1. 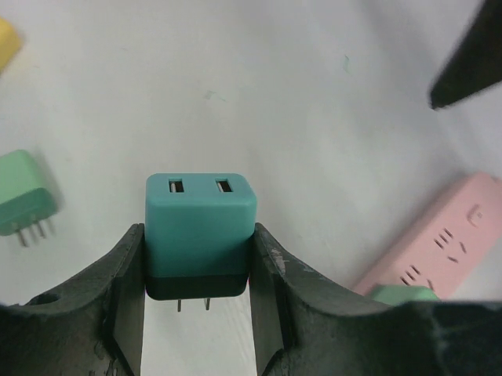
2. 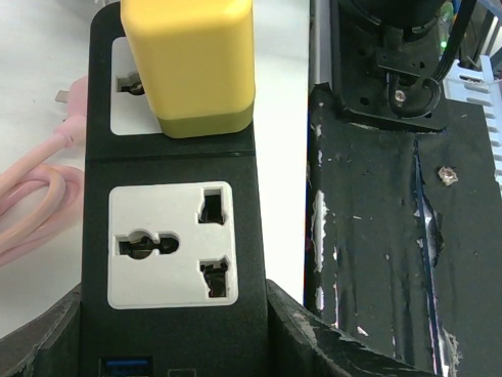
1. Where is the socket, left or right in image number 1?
right
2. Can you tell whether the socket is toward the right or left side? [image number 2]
left
